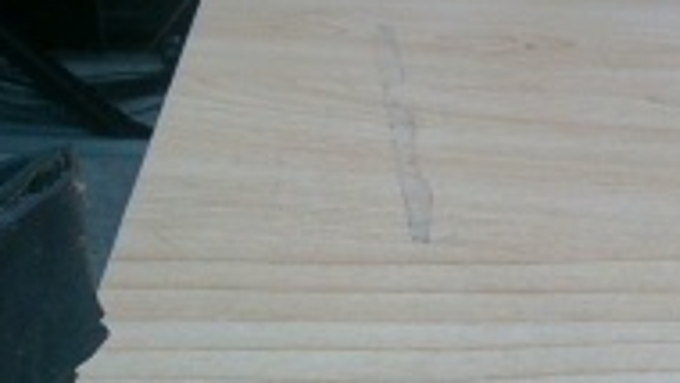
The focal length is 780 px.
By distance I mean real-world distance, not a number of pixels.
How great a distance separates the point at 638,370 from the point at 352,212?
0.09 m

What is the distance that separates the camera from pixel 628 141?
0.26 meters

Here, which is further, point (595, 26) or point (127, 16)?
point (127, 16)

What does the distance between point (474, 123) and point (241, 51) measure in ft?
0.31

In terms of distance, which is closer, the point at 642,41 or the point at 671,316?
the point at 671,316

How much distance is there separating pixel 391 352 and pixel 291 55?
147 mm

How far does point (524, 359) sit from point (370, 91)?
12.6cm

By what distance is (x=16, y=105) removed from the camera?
1.18m

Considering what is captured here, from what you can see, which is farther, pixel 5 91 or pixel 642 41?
pixel 5 91

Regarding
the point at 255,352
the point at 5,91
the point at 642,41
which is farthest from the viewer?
the point at 5,91

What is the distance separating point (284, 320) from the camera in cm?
18.8

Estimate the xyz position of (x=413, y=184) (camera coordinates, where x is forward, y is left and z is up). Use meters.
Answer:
(0.238, -0.023, 0.002)

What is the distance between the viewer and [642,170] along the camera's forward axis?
0.25 metres

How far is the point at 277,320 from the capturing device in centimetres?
18.8

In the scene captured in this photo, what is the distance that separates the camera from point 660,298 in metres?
0.20

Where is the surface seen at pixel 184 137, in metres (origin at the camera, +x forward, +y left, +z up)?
(0.251, 0.049, 0.017)

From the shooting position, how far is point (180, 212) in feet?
0.72

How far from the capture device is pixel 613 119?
274 mm

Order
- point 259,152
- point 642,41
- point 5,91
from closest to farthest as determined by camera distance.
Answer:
1. point 259,152
2. point 642,41
3. point 5,91

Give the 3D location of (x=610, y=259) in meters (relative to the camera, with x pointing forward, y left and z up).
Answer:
(0.214, -0.076, -0.019)

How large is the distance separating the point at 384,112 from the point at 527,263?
8.2 centimetres

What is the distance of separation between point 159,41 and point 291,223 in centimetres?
116.6

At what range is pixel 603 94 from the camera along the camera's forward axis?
0.29 meters
